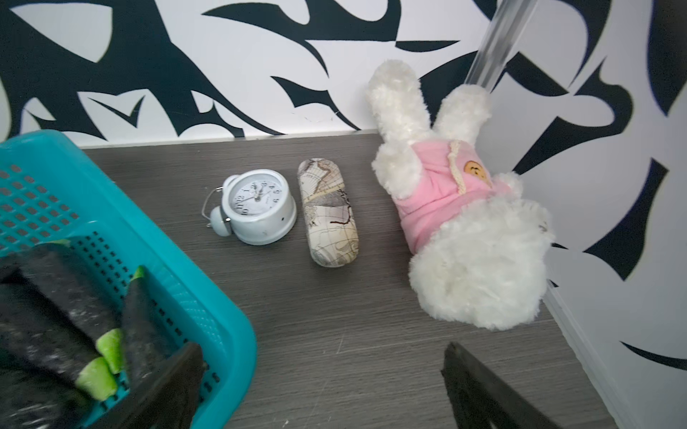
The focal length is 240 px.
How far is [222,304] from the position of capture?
16.3 centimetres

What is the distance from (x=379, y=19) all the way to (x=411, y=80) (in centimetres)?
12.0

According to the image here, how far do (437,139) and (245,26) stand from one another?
29.5 cm

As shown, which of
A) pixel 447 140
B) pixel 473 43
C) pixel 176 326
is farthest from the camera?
pixel 473 43

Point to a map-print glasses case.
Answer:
(332, 215)

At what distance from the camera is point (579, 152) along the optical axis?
0.286 metres

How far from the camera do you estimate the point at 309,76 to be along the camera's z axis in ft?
1.265

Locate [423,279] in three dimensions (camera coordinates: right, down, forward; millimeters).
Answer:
(81, 52, 210)

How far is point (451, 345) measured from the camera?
9.7 cm

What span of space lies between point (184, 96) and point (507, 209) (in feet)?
1.538

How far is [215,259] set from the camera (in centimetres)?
29.5

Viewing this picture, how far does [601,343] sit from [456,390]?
0.319 metres

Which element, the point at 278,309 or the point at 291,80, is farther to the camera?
the point at 291,80

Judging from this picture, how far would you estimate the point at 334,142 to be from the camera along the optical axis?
0.425 m

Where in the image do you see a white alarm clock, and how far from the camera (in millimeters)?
(256,205), 292 millimeters

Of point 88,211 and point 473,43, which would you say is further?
point 473,43

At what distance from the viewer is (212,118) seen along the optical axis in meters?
0.423

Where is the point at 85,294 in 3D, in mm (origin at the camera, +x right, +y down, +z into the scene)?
(-244, 73, 239)

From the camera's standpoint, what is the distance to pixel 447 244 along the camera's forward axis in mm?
218
